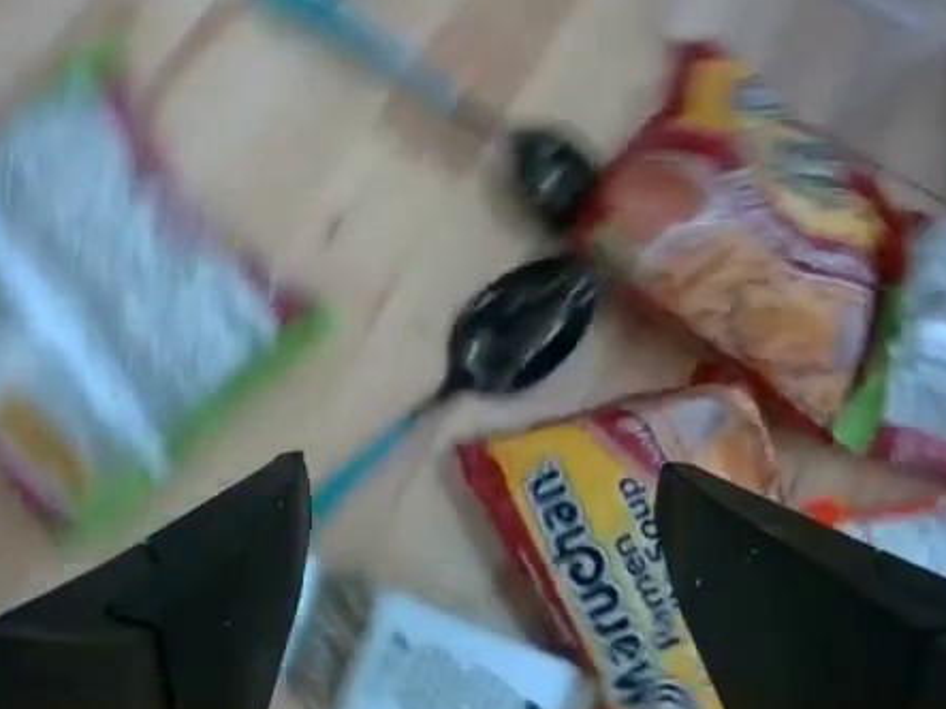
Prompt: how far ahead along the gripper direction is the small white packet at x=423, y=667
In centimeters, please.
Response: 6.3 centimeters more.

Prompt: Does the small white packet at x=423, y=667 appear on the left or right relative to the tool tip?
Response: Left for the small white packet at x=423, y=667.

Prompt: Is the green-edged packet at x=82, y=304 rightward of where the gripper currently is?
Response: no

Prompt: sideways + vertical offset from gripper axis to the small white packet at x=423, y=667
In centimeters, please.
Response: It's 1.1 centimeters to the left and 9.6 centimeters down in the gripper's frame.

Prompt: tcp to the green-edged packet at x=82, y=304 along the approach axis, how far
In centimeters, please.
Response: 11.3 centimeters or so.

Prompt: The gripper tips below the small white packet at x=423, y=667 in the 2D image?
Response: No.

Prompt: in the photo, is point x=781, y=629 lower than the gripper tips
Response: Yes.

